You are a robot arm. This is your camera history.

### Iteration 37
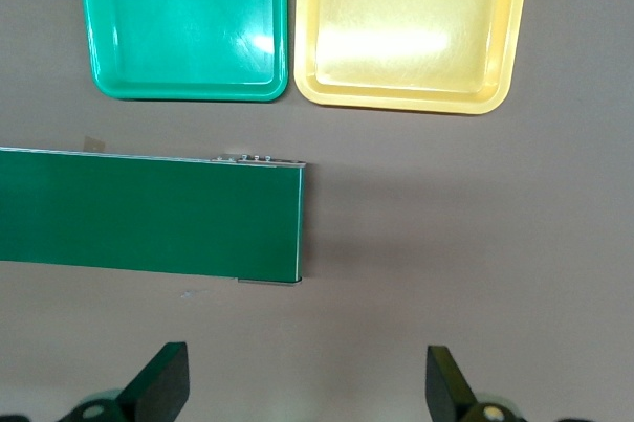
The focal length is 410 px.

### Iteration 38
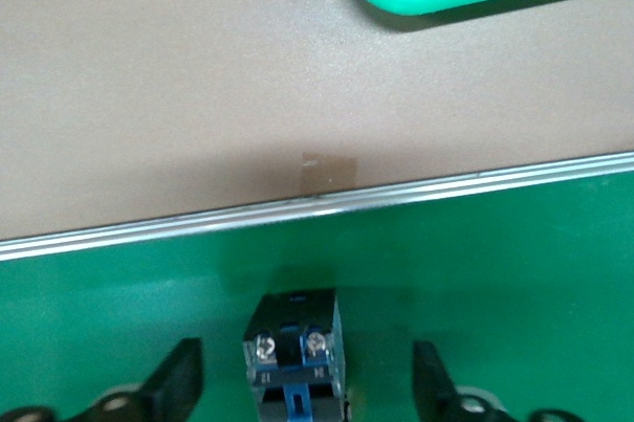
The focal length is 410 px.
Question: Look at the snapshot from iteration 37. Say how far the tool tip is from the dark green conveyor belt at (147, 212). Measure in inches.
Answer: 16.5 inches

